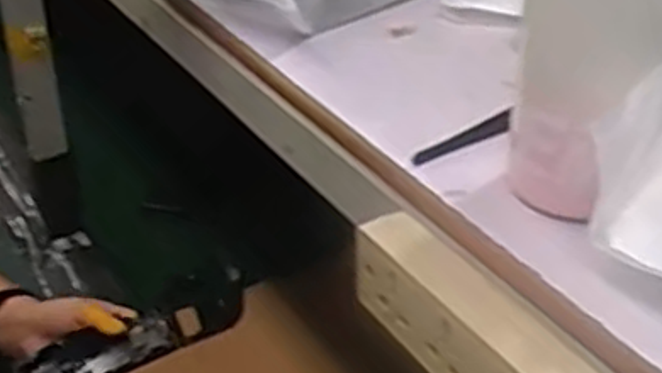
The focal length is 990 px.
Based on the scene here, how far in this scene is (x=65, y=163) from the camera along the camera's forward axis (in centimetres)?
134.4

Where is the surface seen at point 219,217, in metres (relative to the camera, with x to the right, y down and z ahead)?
(-0.162, 0.046, 1.448)

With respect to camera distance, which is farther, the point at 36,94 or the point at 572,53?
the point at 36,94

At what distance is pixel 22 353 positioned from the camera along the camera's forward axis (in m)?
0.986

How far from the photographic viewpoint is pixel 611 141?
16.82 inches

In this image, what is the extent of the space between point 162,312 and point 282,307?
0.633 feet

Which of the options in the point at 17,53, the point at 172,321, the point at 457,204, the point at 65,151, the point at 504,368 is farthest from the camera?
the point at 65,151

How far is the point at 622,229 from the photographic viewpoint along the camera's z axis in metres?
0.442

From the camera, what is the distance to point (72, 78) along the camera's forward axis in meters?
1.200

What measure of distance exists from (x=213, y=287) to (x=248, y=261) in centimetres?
53.2

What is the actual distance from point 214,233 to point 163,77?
31.9 cm

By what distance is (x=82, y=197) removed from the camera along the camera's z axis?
1.406 meters

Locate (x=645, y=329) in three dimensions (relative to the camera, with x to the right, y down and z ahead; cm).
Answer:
(14.1, 6.4, 43.8)

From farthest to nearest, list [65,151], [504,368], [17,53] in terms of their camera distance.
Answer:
[65,151], [17,53], [504,368]

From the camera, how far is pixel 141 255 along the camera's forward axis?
57.93 inches

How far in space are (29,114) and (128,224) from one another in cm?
26.0

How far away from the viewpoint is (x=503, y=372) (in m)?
0.445

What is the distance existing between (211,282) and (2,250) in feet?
1.650

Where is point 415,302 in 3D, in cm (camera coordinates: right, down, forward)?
(4.3, 6.0, 51.0)

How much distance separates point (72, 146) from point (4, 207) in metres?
0.197

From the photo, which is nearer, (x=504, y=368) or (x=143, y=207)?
(x=504, y=368)

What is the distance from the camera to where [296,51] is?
2.304ft

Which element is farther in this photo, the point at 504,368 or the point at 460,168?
the point at 460,168
